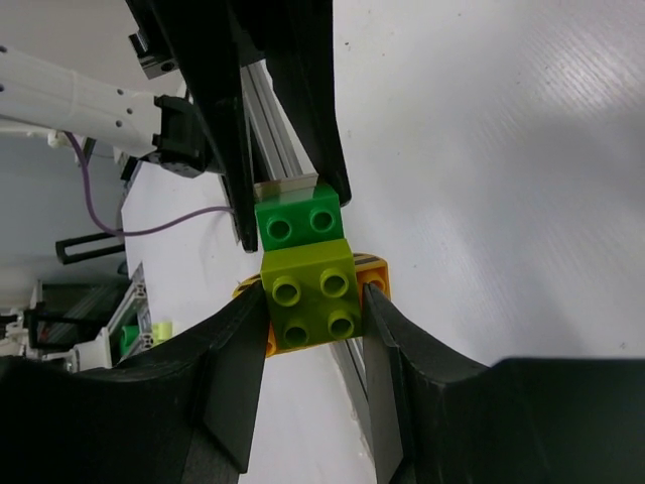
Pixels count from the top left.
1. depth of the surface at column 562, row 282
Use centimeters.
26.8 centimetres
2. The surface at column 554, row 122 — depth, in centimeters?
27.8 centimetres
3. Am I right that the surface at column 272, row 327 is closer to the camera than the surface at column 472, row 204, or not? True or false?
true
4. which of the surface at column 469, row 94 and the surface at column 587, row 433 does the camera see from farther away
the surface at column 469, row 94
